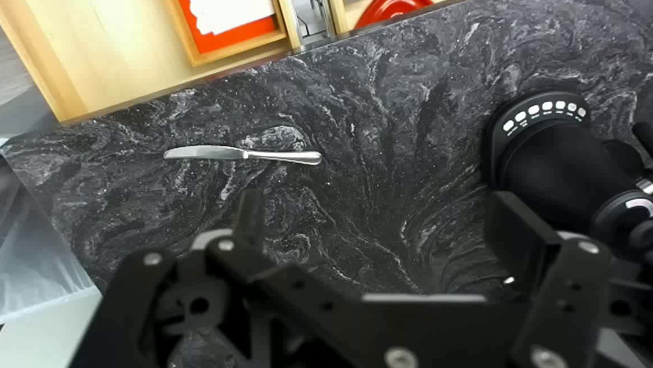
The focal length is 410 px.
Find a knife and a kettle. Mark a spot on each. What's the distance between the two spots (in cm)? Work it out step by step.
Knife: at (242, 153), depth: about 60.9 cm
Kettle: at (550, 167), depth: about 58.5 cm
Offset across the image: about 43.7 cm
Depth offset = 60.9 - 58.5 = 2.4 cm
Distance = sqrt(offset across the image^2 + depth offset^2) = sqrt(43.7^2 + 2.4^2) = 43.8 cm
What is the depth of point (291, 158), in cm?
62.3
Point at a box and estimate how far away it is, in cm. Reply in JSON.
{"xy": [239, 47], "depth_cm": 65.0}
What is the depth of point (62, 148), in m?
0.57
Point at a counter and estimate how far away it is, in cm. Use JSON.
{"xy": [375, 114], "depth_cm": 61.4}
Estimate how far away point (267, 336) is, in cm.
9.9
